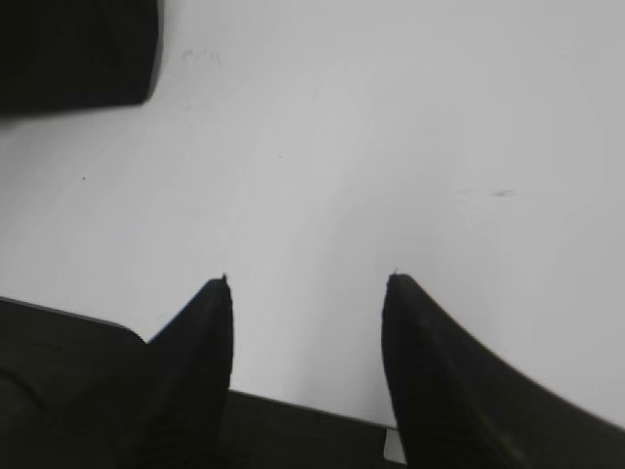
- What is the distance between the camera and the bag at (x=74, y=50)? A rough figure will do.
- About 14 in.
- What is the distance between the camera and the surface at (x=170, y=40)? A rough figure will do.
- About 16 in.
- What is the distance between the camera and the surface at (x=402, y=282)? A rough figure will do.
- About 4 in.
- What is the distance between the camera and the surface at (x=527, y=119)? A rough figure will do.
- About 15 in.
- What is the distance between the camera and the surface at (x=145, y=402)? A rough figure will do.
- About 3 in.
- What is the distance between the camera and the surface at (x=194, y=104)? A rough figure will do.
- About 15 in.
